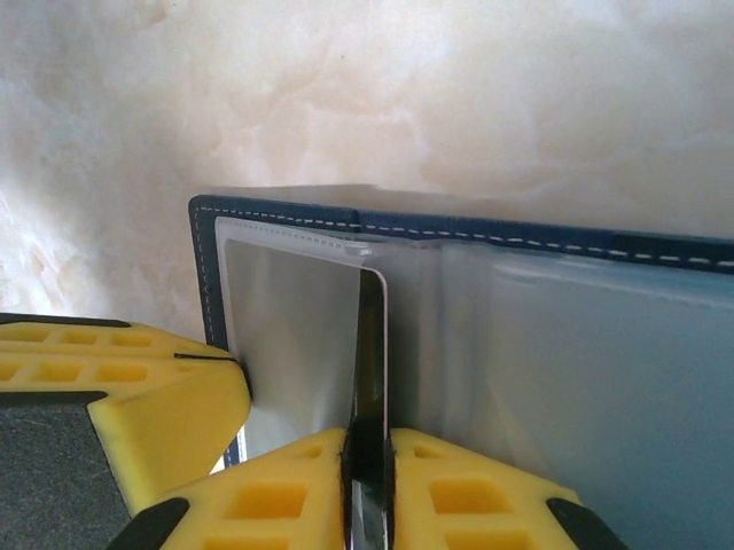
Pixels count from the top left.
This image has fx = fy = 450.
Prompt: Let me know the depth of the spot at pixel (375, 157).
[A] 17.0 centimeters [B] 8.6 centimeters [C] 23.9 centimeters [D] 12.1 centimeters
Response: B

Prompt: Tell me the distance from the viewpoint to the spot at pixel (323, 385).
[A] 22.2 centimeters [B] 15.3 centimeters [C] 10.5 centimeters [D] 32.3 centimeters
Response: C

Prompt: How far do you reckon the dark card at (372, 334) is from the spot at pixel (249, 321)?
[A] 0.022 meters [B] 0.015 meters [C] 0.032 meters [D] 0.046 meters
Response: D

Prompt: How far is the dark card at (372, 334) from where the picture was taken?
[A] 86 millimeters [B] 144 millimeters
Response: A

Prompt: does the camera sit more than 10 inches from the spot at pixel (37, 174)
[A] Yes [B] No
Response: B

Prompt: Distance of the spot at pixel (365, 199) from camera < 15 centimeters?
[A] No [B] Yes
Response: B

